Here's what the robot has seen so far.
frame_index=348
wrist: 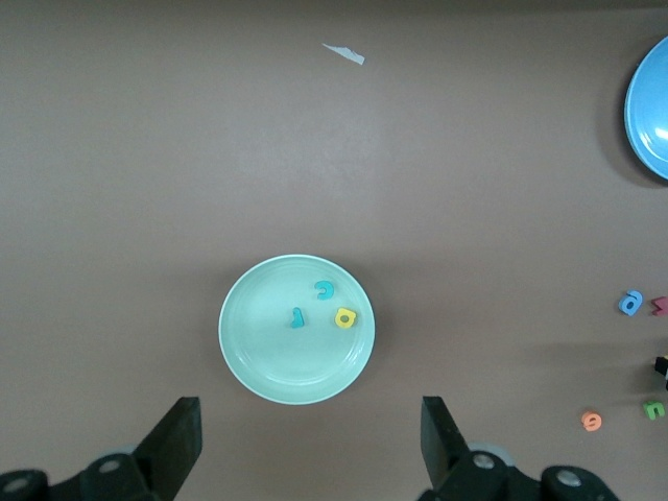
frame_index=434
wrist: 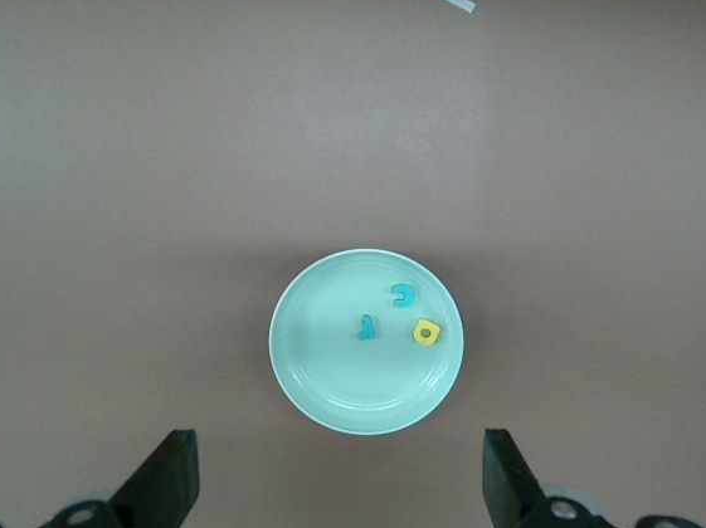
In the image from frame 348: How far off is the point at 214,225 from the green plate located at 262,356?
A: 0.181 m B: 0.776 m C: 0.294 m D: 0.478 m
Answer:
A: 0.181 m
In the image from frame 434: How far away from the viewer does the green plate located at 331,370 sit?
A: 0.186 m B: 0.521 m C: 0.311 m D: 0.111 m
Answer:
B: 0.521 m
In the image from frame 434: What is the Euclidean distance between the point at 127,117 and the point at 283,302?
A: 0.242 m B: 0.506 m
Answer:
A: 0.242 m
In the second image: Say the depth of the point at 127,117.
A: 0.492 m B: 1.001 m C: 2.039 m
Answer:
A: 0.492 m
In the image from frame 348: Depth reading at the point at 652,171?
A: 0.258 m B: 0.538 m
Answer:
B: 0.538 m
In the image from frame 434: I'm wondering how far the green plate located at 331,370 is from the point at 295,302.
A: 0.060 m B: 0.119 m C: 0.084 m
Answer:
C: 0.084 m
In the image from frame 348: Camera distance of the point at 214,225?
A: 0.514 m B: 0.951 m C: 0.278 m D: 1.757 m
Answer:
A: 0.514 m
